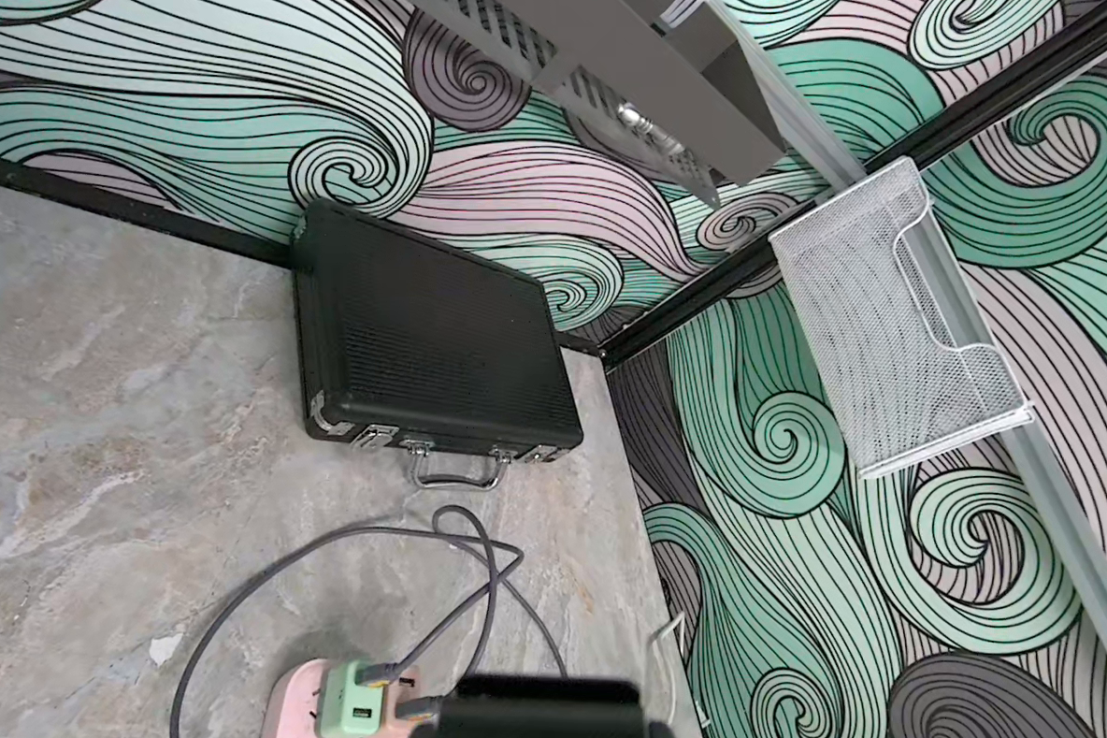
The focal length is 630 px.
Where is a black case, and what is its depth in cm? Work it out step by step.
Pixel: (428, 334)
Opposite edges: (429, 448), (445, 245)
Size in the image = √((445 - 429)² + (448 - 245)²) = 204 px
True size ≈ 21.1 cm
Depth = focal length × true size / size in the image = 630 × 21.1 / 204 = 65.2 cm
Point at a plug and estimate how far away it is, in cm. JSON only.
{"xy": [347, 700], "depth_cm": 40.2}
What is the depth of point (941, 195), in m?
0.698
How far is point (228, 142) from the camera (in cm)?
52.2
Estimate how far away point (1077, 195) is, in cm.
61.4
